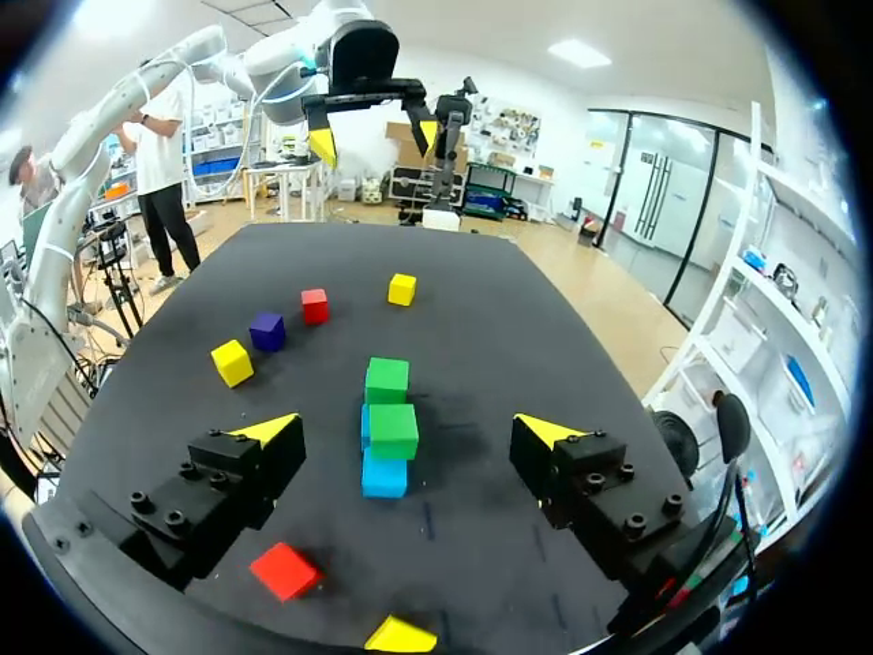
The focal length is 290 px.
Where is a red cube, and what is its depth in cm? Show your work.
Location: (317, 313)
Opposite edges: (313, 289), (318, 324)
Span in the image = √((318 − 313)² + (324 − 289)²) = 35 px
True span ≈ 4.3 cm
Depth = focal length × true span ÷ span in the image = 290 × 4.3 ÷ 35 = 35.6 cm
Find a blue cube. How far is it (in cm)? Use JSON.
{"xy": [383, 478], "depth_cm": 17.1}
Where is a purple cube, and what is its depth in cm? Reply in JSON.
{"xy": [268, 328], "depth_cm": 27.5}
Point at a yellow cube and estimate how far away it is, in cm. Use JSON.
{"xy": [232, 360], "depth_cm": 22.9}
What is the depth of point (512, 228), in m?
3.54
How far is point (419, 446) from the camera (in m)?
0.23
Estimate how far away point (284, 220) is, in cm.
259.0
